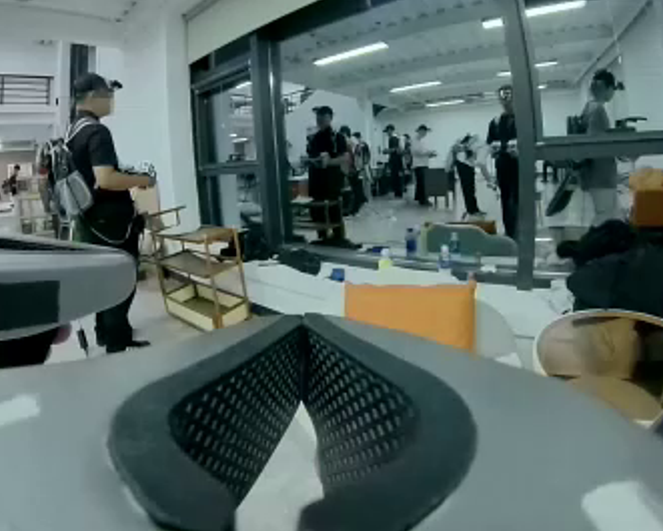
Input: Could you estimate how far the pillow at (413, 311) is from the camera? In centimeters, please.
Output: The range from the camera to the pillow at (413, 311) is 118.5 centimeters.
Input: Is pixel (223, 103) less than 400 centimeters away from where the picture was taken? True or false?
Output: true
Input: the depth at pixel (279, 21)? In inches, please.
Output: From the viewpoint of this photo, pixel (279, 21) is 67.3 inches away.
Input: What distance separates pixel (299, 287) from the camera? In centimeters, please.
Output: Relative to the camera, pixel (299, 287) sits at a depth of 180.6 centimeters.
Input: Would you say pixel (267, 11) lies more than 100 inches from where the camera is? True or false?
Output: false
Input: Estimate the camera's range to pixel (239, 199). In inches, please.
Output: Pixel (239, 199) has a depth from the camera of 109.9 inches.
